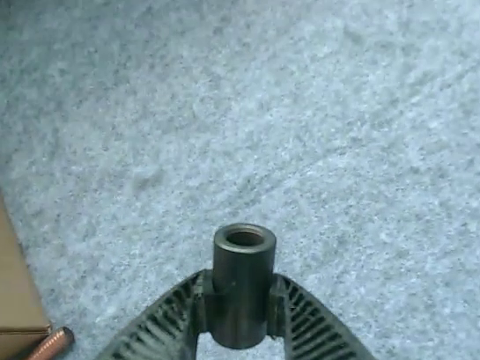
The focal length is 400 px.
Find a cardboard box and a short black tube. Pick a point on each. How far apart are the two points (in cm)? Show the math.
Cardboard box: pixel (10, 320), depth ≈ 17.4 cm
Short black tube: pixel (234, 266), depth ≈ 11.1 cm
Gap across the image ≈ 10.8 cm
Depth gap = 17.4 − 11.1 = 6.3 cm
Straight-line distance = √(gap across the image² + depth gap²) = √(10.8² + 6.3²) = 12.5 cm
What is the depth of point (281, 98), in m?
0.20
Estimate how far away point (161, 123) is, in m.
0.21
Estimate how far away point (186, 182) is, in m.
0.20
